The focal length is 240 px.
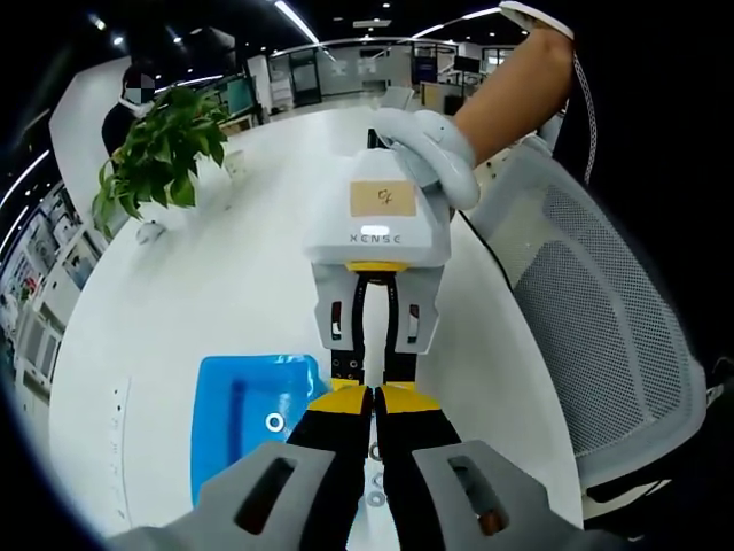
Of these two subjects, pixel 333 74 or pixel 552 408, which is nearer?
pixel 552 408

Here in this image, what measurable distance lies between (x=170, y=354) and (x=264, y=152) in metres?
0.787

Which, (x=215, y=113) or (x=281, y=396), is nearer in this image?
(x=281, y=396)

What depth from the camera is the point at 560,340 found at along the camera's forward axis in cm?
22.6

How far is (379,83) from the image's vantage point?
457.7 cm

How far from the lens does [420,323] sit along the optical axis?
15.7 centimetres

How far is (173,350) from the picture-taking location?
24.4 centimetres

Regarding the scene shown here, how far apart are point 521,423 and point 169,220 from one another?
2.797ft

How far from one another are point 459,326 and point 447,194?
0.631 ft

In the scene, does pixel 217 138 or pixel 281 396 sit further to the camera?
pixel 217 138

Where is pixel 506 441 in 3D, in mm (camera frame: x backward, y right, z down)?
(-164, 127, 156)

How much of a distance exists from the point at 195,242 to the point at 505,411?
1.912 ft

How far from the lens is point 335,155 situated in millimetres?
627

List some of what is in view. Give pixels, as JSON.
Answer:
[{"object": "grey mesh chair", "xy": [596, 310]}]

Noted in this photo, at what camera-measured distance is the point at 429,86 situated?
11.877 feet

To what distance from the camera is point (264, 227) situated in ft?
1.342

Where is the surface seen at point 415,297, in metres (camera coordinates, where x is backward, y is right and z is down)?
(-0.155, 0.028, 0.014)

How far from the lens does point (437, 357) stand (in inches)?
9.18
